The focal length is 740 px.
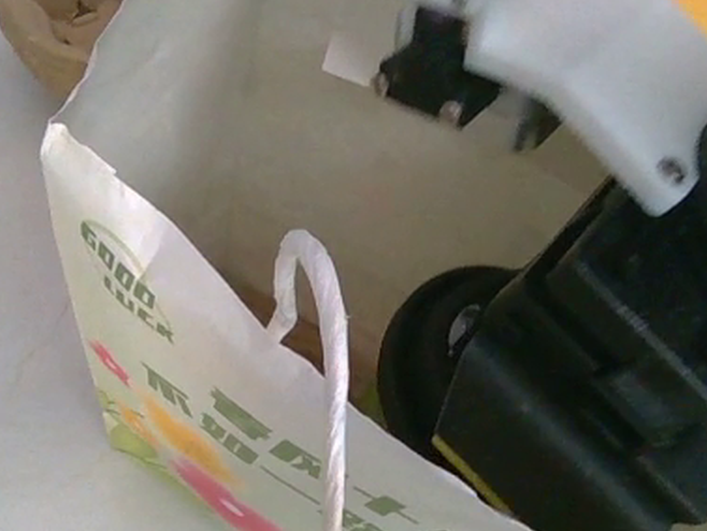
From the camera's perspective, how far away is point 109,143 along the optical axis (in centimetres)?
22.8

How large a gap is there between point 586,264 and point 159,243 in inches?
3.57

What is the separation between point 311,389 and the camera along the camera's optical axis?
0.535ft

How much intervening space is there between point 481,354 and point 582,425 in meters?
0.026

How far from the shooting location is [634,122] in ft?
0.495

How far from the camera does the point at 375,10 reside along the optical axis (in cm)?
25.2

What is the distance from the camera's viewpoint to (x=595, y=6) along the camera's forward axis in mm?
166

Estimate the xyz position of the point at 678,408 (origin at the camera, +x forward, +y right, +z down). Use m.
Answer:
(0.142, 0.062, 0.028)

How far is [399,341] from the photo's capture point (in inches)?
9.30

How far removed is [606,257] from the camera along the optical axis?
0.144 metres

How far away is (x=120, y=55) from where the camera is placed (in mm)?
214

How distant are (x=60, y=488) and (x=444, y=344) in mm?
244

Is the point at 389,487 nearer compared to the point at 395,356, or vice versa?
the point at 389,487

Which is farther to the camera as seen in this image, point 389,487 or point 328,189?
point 328,189

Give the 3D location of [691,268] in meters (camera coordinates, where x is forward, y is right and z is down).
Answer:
(0.149, 0.067, 0.001)

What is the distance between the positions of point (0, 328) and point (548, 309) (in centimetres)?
34.8

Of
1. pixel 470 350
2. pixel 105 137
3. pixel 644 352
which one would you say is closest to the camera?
pixel 644 352

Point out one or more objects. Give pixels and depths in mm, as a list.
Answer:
- black lid (418, 359): 229 mm
